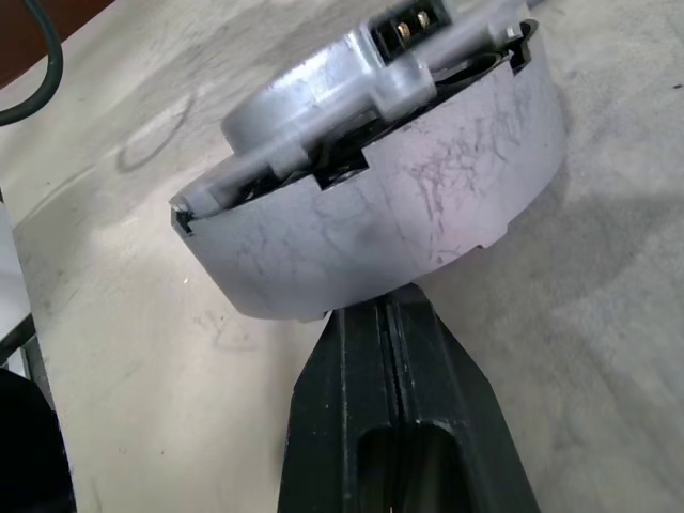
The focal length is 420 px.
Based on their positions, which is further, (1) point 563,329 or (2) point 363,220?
(1) point 563,329

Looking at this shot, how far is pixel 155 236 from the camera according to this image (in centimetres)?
17.9

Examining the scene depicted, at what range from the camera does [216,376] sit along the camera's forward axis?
12.7 centimetres

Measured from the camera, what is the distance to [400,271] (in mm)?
74

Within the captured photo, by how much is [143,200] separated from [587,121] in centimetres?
18.3

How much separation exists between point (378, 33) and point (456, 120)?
1.9 cm

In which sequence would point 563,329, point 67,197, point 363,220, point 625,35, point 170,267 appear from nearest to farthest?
point 363,220 → point 563,329 → point 625,35 → point 170,267 → point 67,197

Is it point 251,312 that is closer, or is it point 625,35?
point 251,312

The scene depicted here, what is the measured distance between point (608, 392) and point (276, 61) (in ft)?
0.66

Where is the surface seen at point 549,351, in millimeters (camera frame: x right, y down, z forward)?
(47, 21, 92)

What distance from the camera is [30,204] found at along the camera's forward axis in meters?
0.26

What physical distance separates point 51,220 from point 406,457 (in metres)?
0.25

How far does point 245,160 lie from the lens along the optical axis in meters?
0.07

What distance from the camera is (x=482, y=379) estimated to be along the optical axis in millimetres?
66

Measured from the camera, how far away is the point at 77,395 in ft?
0.49

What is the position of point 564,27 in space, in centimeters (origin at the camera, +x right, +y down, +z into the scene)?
(7.6, -7.7, 13.9)

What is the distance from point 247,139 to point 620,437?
88 mm

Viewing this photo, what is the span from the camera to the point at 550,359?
0.09 meters

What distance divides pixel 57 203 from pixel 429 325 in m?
0.25

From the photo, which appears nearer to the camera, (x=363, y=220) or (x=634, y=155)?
(x=363, y=220)

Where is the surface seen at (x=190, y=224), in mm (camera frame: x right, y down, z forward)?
(-27, -6, 79)

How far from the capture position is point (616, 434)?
0.258 feet

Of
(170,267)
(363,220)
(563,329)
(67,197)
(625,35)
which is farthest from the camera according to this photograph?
(67,197)
